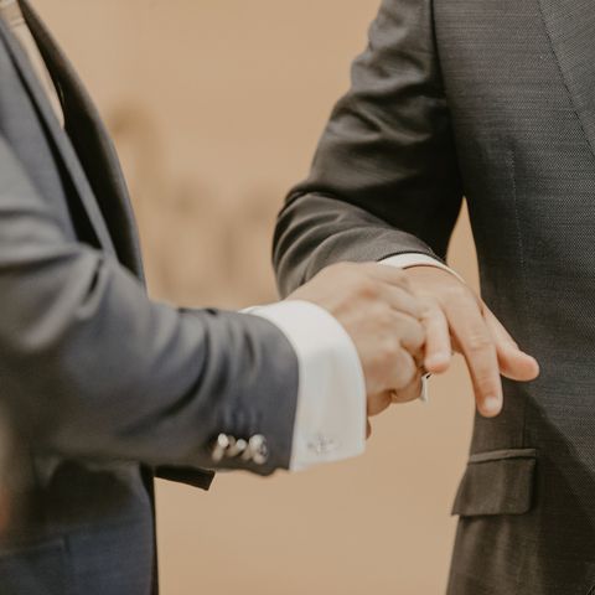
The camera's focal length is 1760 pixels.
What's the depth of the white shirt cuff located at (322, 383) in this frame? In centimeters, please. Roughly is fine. The distance from the camera to the white shirt cuff located at (322, 383) is 106cm.
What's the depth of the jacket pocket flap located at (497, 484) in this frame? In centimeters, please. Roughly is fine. The distance from the camera to the jacket pocket flap located at (497, 484) is 136cm.
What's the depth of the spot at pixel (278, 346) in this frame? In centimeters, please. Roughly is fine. The distance from the camera to the spot at pixel (278, 346) is 104cm.
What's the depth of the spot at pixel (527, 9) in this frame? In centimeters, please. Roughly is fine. The distance from the camera to the spot at pixel (527, 9) is 136cm.
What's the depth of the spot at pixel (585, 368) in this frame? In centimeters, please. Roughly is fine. The distance from the camera to the spot at pixel (585, 368) is 132cm.
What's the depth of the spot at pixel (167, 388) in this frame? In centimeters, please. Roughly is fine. The distance from the camera to the spot at pixel (167, 388) is 100cm.
